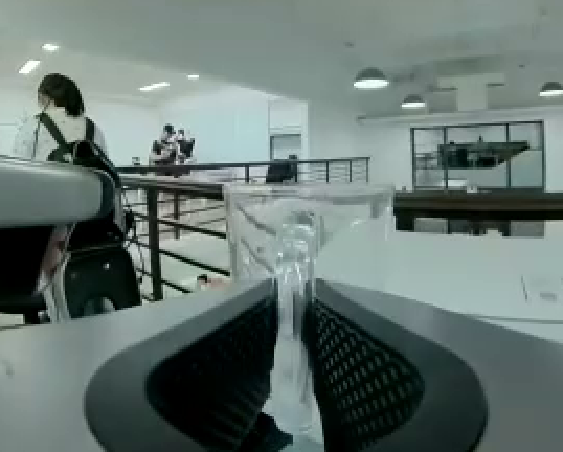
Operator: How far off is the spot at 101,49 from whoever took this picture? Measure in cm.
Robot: 264.3
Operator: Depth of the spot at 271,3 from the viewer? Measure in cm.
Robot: 377.9
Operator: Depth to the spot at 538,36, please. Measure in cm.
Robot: 400.3
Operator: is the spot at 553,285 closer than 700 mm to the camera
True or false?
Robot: True.
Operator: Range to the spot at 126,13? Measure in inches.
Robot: 102.5
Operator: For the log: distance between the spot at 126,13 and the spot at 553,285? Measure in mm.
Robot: 3741
